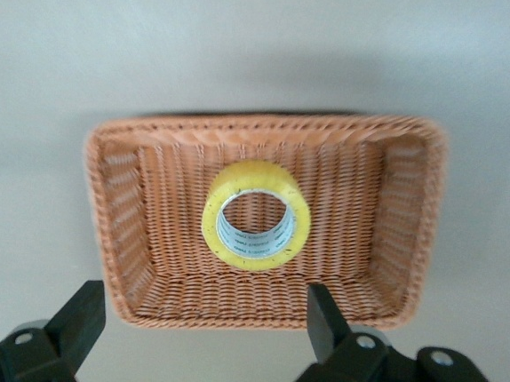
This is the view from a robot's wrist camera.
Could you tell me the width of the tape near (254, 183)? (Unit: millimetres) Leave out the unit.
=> 112
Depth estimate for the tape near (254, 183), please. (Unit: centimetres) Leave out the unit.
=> 34.3
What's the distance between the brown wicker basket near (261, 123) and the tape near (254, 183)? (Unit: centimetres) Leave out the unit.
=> 6.4
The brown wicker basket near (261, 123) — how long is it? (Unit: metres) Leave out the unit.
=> 0.342
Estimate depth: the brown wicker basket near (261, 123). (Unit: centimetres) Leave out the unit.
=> 31.1
